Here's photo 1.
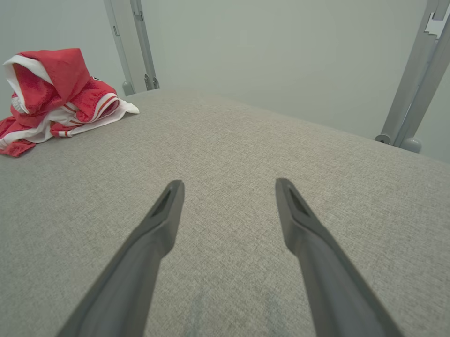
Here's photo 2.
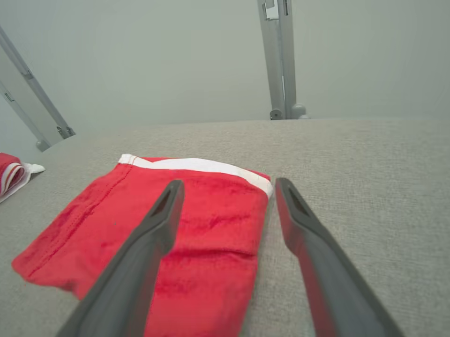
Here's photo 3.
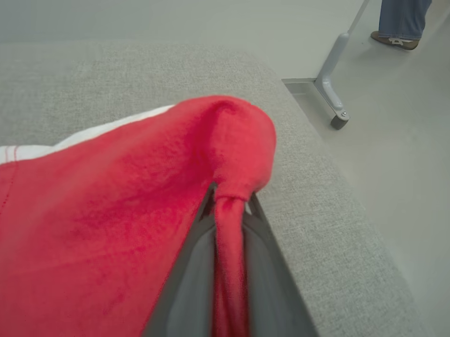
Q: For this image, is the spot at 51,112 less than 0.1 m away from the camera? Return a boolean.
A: False
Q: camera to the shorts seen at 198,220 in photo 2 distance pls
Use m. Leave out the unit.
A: 0.184
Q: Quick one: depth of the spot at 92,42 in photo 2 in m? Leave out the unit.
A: 0.743
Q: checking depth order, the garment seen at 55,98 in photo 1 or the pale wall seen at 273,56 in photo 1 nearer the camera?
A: garment
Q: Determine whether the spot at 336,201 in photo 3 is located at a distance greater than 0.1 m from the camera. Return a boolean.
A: True
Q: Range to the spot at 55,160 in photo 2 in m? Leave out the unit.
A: 0.455
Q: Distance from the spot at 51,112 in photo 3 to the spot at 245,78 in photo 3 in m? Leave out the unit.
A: 0.207
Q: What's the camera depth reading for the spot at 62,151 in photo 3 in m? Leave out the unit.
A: 0.165
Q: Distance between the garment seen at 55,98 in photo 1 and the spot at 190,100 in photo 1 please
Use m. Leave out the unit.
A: 0.228
